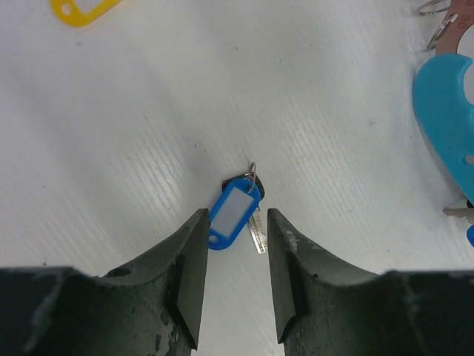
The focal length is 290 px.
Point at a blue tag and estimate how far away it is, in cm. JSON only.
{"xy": [239, 199], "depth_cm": 16.6}
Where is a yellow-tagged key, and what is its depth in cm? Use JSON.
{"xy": [75, 12], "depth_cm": 14.6}
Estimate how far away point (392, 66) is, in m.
0.166
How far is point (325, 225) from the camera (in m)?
0.179
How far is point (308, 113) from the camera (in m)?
0.166
